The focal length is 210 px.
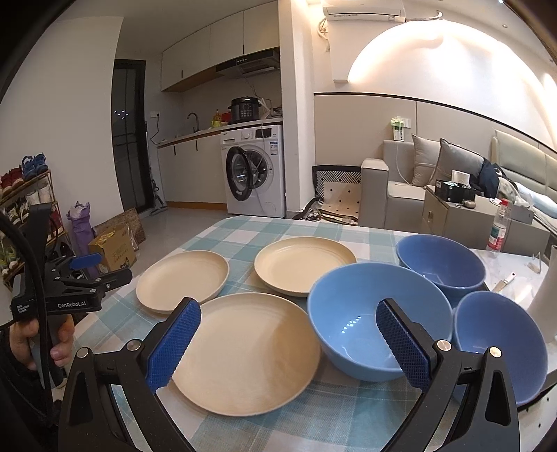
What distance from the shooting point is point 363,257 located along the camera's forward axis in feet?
1.50

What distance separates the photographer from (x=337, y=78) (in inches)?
63.41

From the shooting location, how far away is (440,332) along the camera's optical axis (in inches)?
6.66

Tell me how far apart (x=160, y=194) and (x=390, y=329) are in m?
3.03

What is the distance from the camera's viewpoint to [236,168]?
5.940 feet

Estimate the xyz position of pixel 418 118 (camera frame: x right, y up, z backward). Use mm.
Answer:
(1254, 1177, -1516)

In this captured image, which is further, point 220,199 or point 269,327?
point 220,199

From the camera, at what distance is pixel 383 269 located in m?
0.27

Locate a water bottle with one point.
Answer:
[498,226]

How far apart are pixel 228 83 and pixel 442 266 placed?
279.4 centimetres

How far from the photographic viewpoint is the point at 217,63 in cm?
160.5

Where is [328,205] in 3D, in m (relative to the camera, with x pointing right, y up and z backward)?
(0.422, 0.375, -2.213)

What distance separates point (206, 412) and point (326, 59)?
2.55m

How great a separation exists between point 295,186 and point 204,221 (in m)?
0.97

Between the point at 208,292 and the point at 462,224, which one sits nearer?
the point at 208,292

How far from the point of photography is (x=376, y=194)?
4.329 feet

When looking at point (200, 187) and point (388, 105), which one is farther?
point (200, 187)

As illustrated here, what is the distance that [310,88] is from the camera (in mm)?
1709
